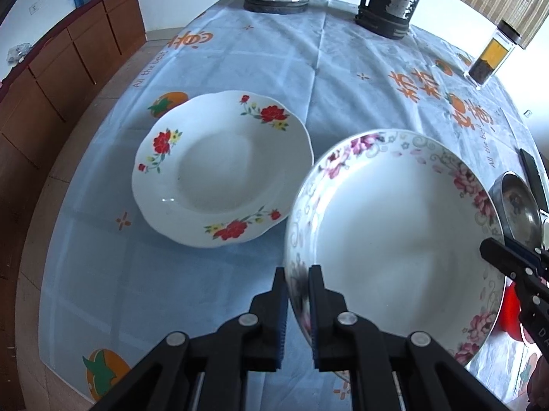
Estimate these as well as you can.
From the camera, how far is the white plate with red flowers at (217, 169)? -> approx. 228 mm
